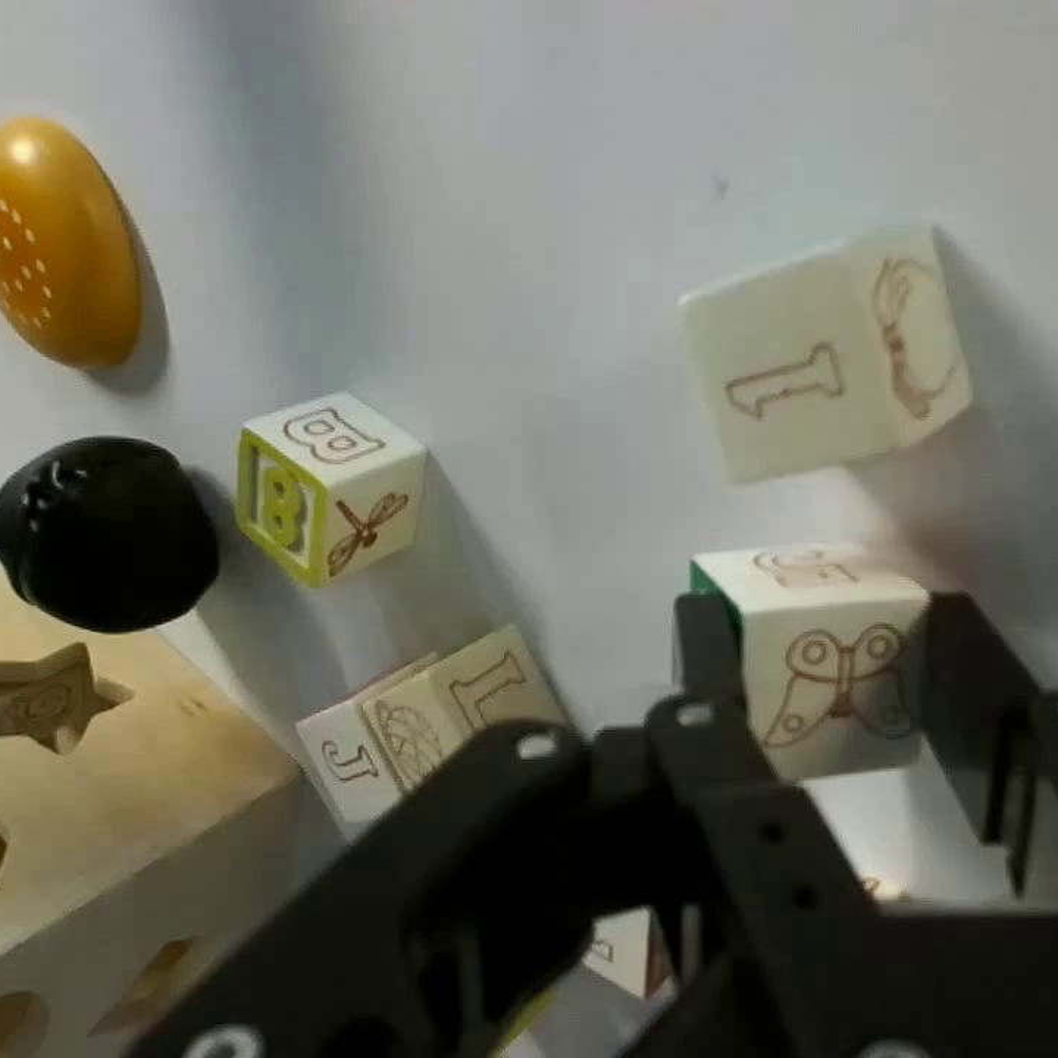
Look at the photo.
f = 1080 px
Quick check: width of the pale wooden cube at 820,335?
I'd estimate 40mm.

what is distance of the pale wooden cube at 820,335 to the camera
About 153mm from the camera.

